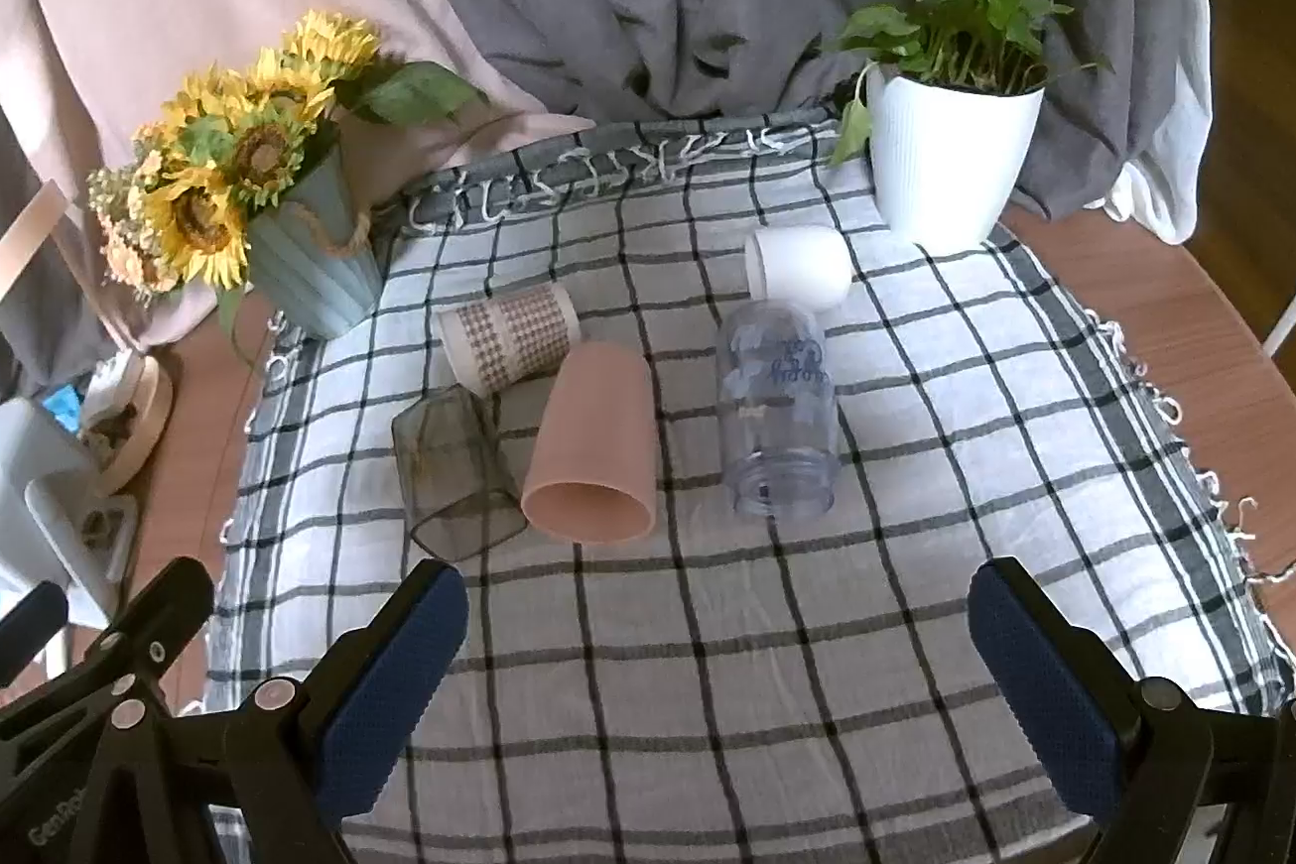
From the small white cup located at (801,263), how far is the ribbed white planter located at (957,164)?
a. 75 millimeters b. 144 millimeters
b.
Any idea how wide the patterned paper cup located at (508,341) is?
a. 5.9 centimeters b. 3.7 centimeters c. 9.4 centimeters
a.
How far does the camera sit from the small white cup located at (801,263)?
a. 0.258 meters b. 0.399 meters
b.
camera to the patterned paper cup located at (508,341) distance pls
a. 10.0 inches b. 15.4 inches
b.
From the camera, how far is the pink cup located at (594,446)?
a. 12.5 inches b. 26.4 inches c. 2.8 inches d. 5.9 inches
a.
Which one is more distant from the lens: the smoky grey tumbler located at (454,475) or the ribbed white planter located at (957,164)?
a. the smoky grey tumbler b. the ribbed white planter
b.
